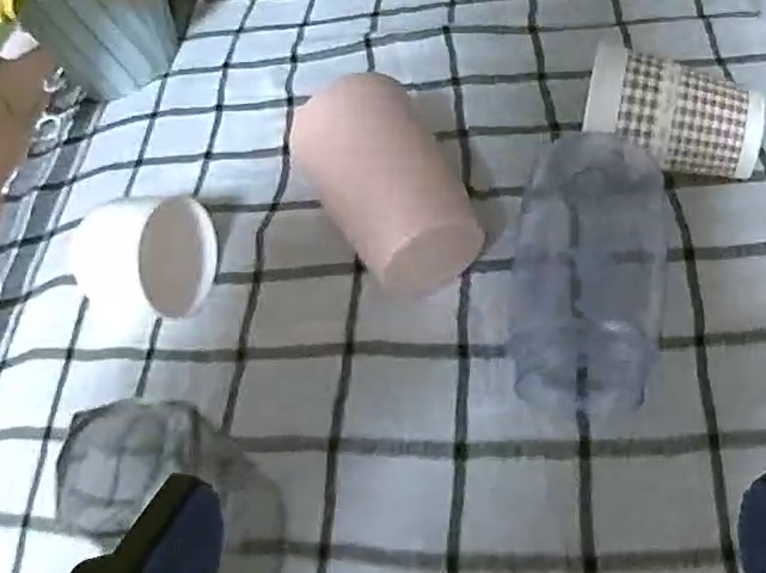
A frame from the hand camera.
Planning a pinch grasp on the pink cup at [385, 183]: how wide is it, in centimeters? 6.7 centimeters
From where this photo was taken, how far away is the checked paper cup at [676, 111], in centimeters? 36.7 centimeters
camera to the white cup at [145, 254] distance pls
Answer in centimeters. 35.8 centimeters
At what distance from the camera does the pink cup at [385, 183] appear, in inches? 14.0 inches
